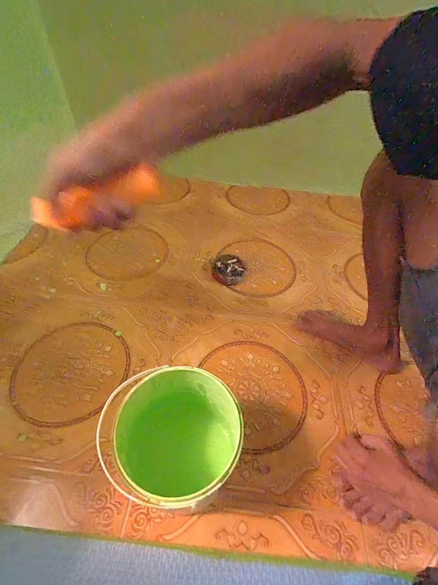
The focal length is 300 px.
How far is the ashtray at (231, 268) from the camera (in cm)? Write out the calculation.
Edge pixels: (211, 270), (246, 270)
Actual size ≈ 10.5 cm
Size in the image = 246 - 211 = 35 px
Distance from the camera = focal length · actual size / size in the image = 300 · 10.5 / 35 = 90.0 cm
